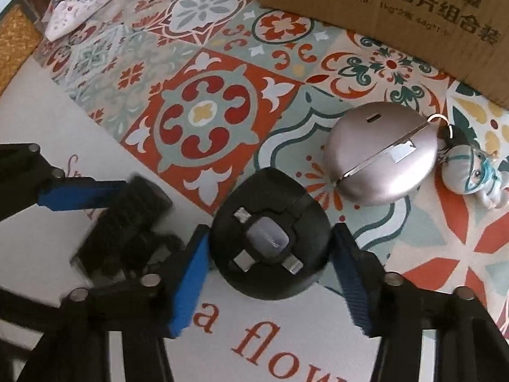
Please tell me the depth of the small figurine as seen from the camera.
4.0 in.
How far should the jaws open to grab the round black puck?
2.0 in.
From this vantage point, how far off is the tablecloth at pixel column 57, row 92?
8.1 in.
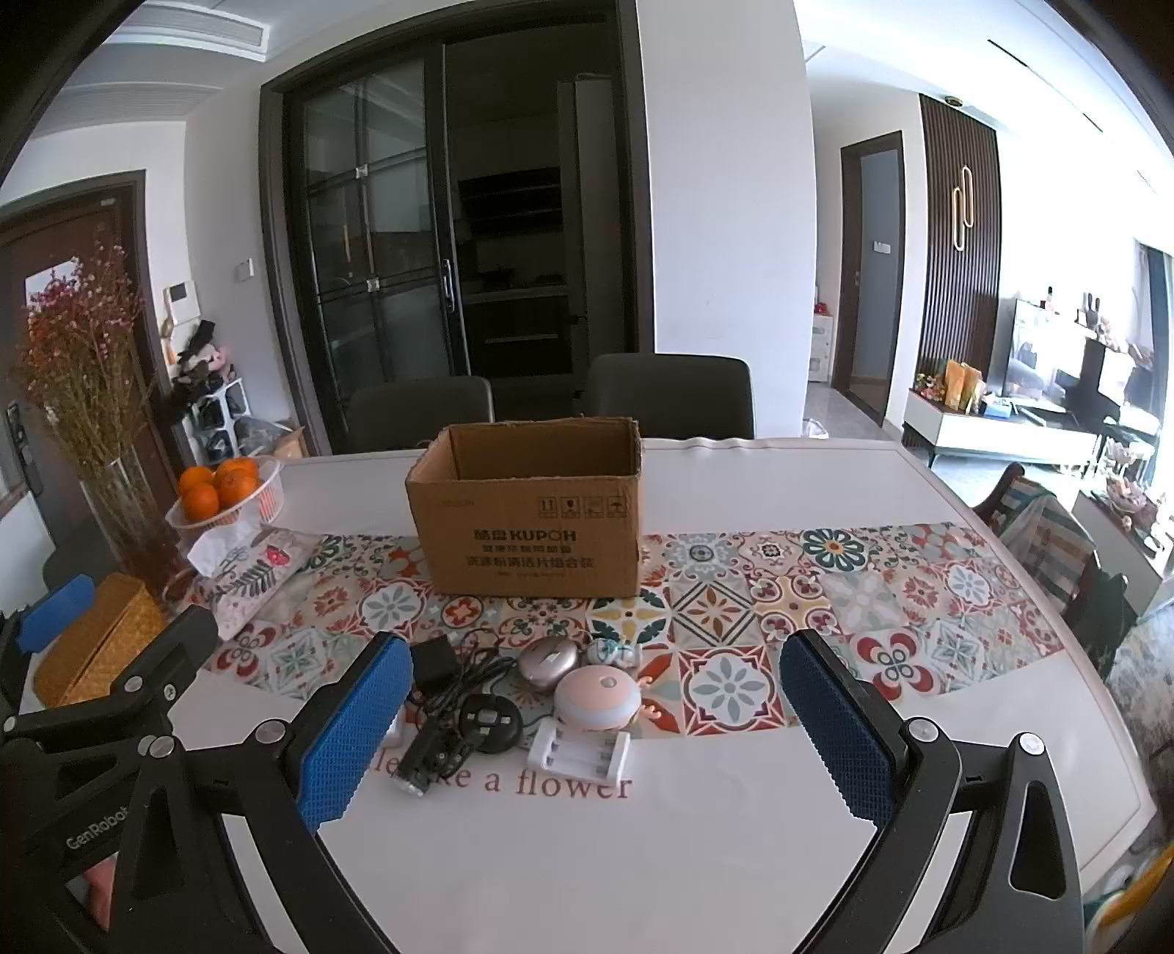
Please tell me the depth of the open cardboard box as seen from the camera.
16.4 in.
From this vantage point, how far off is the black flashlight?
11.6 in.
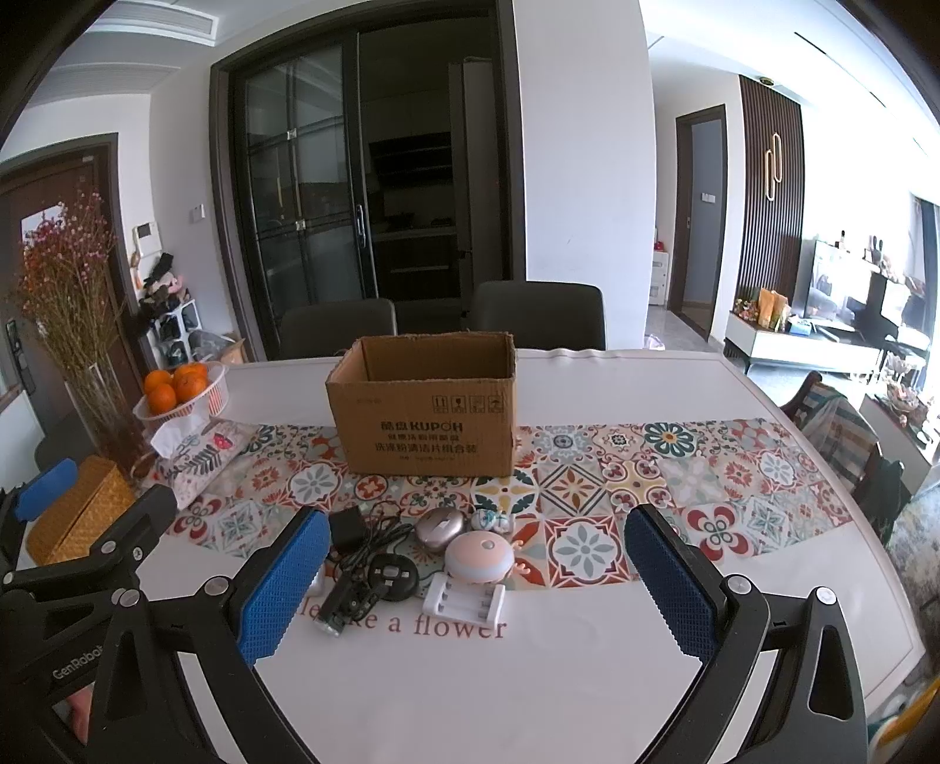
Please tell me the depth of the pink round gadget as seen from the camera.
13.3 in.
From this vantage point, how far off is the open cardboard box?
16.9 in.
